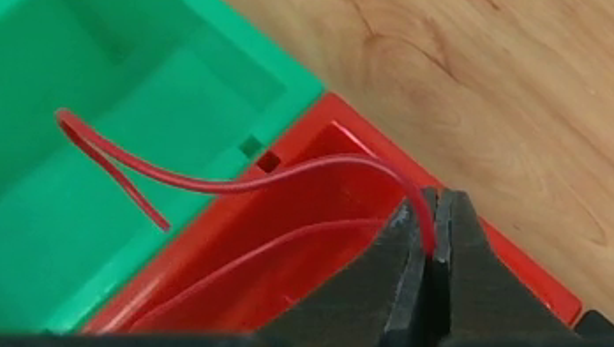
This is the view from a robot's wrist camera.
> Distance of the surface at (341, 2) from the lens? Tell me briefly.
The depth at the surface at (341, 2) is 384 millimetres.
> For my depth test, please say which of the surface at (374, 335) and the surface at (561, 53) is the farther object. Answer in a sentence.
Looking at the surface at (374, 335) and the surface at (561, 53), the one further back is the surface at (561, 53).
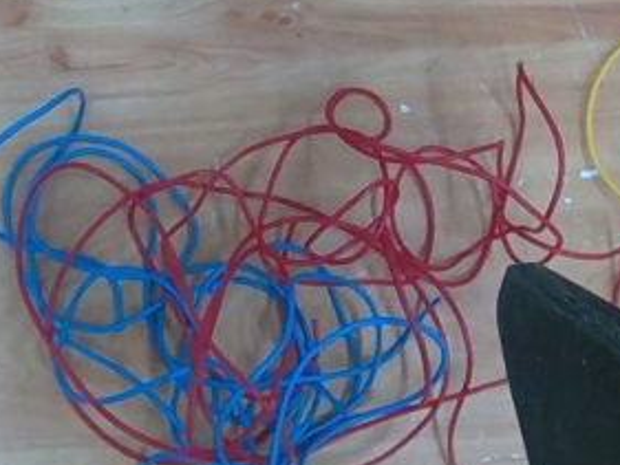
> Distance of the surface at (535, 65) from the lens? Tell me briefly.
The depth at the surface at (535, 65) is 338 millimetres.
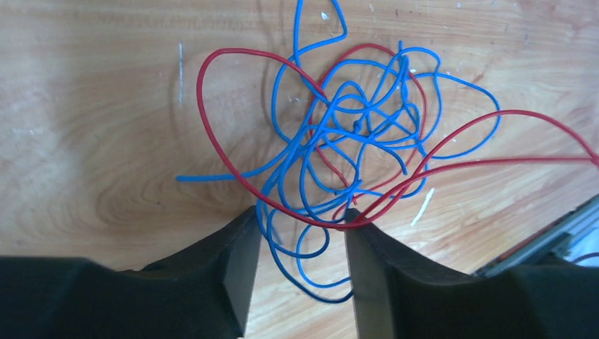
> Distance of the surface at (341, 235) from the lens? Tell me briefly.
The depth at the surface at (341, 235) is 196 millimetres.
